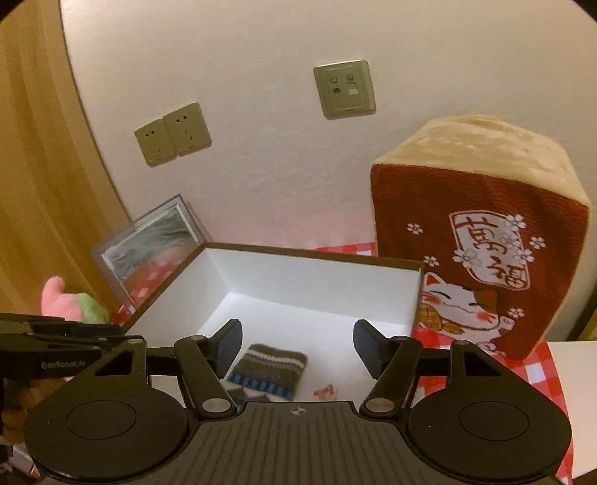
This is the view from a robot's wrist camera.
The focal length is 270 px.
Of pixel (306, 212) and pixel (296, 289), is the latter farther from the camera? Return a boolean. false
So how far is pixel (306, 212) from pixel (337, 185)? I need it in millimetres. about 81 mm
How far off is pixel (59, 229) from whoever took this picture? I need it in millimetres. about 417 mm
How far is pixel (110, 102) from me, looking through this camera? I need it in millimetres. about 437 mm
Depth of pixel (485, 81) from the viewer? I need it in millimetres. about 308 mm
